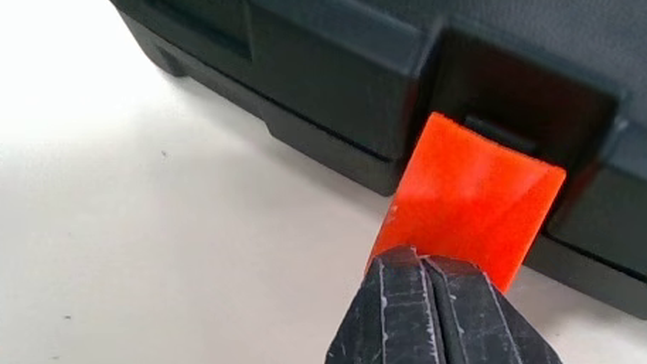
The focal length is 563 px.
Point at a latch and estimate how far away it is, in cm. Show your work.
Location: (481, 198)
Edges: (398, 186), (531, 245)
Span in pixels = sqrt((531 - 398)^2 + (245 - 186)^2) = 145 px
Actual span: about 2.6 cm
Depth = focal length * actual span / span in pixels = 563 * 2.6 / 145 = 10.1 cm
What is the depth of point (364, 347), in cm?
6.8
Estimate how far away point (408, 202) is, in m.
0.102
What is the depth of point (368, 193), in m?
0.156
